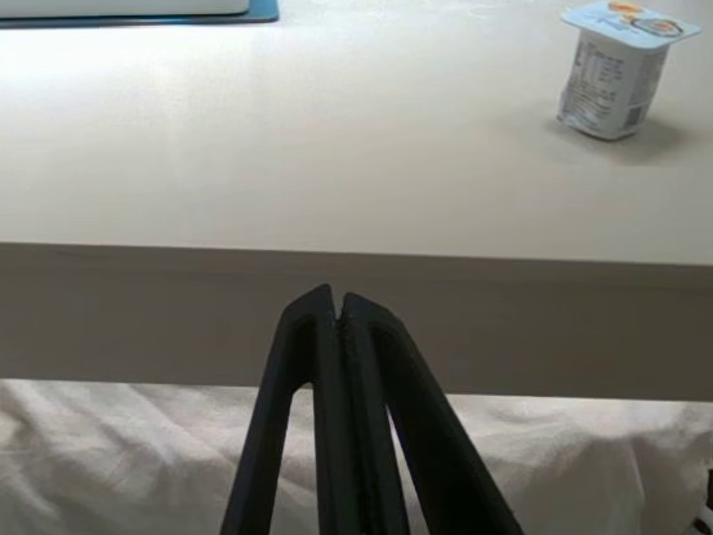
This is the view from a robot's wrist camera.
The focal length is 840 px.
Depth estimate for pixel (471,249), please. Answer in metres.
about 0.428 metres
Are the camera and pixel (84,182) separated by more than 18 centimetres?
yep
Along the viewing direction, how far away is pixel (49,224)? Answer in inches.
about 16.5 inches
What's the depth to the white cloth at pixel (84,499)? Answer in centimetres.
about 71.5 centimetres
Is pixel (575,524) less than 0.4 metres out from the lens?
nope
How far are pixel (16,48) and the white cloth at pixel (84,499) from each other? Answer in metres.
about 0.381 metres
